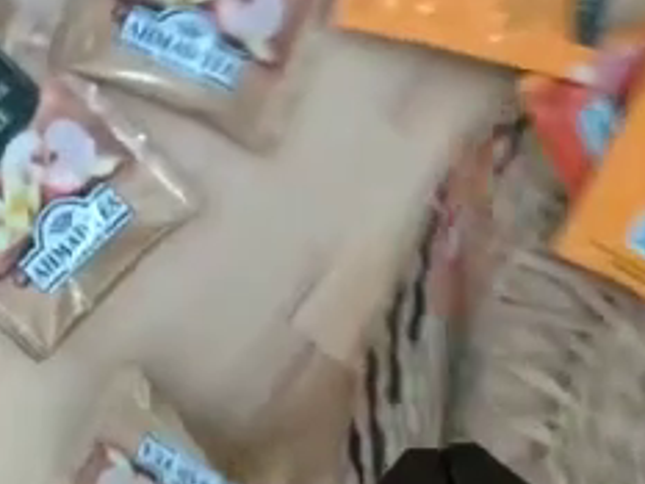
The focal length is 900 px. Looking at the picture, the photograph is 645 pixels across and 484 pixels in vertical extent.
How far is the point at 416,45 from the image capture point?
0.262 meters

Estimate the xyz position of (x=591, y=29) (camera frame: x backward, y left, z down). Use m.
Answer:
(-0.260, -0.077, -0.061)

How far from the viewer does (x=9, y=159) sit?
0.248 metres

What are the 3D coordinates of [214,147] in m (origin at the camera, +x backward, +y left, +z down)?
(-0.256, 0.030, -0.026)

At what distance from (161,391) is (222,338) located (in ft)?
0.074

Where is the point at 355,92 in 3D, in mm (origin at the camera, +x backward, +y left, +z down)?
(-260, -10, -42)

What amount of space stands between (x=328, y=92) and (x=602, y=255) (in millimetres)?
90

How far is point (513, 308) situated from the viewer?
0.262m

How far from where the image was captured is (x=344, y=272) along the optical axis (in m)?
0.259

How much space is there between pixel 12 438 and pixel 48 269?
0.157ft

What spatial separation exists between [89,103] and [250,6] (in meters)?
0.051

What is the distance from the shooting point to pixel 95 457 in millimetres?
245

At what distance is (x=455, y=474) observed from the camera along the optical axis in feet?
0.305

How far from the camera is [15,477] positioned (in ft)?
0.813

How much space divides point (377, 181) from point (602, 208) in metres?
0.064

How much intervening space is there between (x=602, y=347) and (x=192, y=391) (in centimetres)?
12.2

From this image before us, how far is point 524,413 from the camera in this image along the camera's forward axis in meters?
0.262

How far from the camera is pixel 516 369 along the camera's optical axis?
0.859 feet
